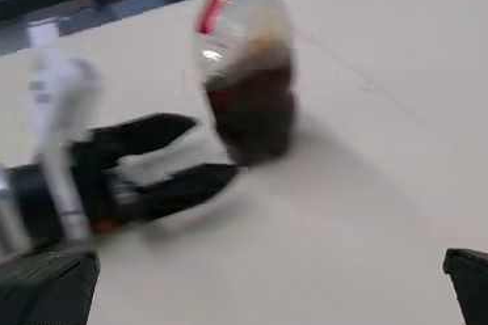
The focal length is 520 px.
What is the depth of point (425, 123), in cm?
39.9
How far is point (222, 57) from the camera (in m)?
0.336
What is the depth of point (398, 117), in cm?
41.1
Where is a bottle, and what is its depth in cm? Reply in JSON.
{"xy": [245, 55], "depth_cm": 33.6}
